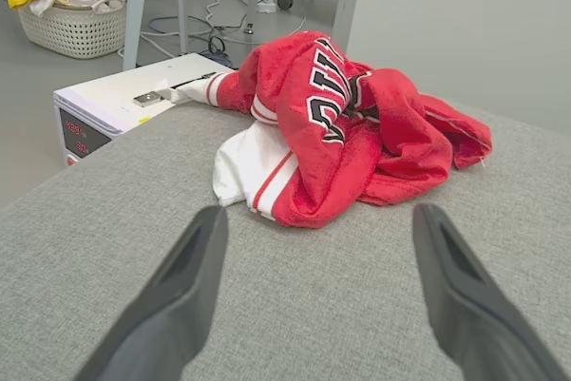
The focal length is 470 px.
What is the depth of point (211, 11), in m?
1.87
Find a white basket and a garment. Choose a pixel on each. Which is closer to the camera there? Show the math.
White basket: at (78, 34), depth ~ 124.7 cm
Garment: at (349, 141), depth ~ 34.4 cm
Comparison: 34.4 < 124.7
Answer: garment
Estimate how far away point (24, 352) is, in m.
0.22
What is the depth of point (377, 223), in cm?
30.2
